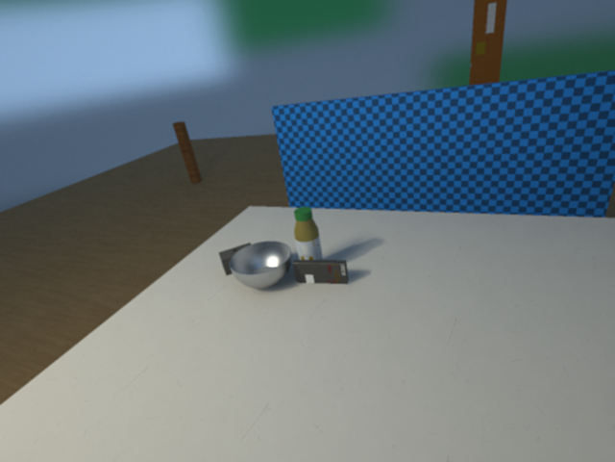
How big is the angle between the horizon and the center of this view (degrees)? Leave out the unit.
27
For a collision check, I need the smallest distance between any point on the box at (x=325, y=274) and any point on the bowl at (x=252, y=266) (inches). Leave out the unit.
0.2
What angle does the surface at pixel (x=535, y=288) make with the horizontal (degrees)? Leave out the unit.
0
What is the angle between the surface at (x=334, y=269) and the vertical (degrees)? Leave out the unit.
0
